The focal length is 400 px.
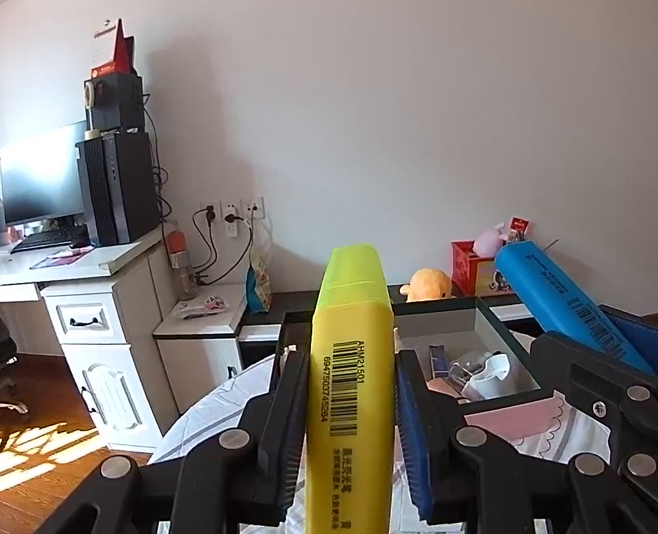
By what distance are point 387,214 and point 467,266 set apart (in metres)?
0.361

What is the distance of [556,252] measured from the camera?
154.1 centimetres

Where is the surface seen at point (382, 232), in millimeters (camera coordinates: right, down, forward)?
(206, -133, 1516)

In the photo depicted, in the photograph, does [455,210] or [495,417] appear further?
[455,210]

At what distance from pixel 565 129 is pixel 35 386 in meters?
2.793

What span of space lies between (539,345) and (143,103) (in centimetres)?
151.9

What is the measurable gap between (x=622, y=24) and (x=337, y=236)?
171.6 centimetres

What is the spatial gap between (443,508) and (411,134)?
4.850ft

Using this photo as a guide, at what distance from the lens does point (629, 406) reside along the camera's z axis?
0.238 ft

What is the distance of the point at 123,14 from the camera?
1241 mm

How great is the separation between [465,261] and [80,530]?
1.440 m

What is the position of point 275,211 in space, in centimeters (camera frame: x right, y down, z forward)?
(-20.5, -21.1, 149.0)

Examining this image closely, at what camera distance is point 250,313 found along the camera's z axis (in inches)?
55.07

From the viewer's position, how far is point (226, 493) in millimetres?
64

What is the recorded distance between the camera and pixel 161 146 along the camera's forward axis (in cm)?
140.7

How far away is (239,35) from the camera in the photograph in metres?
1.292

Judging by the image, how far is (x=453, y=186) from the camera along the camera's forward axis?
1.463 meters

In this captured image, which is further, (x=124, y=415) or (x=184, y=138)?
(x=184, y=138)

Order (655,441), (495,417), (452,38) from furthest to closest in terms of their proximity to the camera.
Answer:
1. (452,38)
2. (495,417)
3. (655,441)

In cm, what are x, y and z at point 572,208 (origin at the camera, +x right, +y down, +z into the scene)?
(105.9, -25.5, 148.1)

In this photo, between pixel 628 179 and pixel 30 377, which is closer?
pixel 628 179

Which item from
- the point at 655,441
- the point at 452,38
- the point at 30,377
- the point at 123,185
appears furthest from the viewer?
the point at 30,377

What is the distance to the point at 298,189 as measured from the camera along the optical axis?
1467mm
